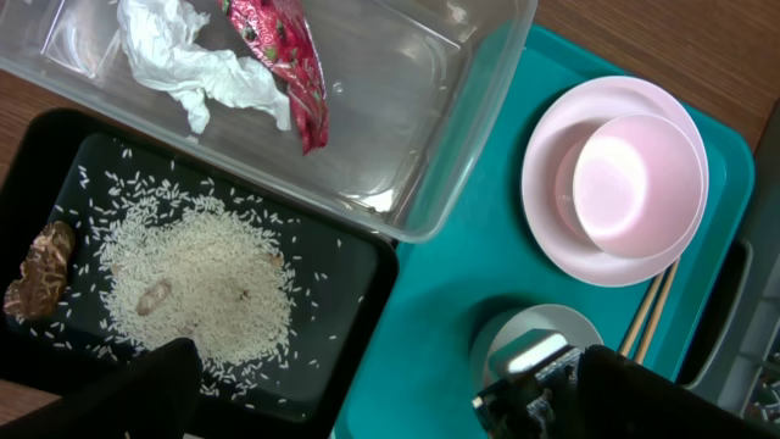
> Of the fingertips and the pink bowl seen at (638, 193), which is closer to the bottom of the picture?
the fingertips
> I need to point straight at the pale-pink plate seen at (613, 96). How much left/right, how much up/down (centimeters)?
right 19.9 cm, up 1.7 cm
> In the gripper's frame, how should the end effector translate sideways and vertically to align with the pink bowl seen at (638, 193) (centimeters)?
right 23.0 cm, down 6.6 cm
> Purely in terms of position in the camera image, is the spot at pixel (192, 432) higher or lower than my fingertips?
lower
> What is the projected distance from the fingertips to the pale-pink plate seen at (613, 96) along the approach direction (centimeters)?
29.4 cm
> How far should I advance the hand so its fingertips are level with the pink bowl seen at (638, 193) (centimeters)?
27.0 cm
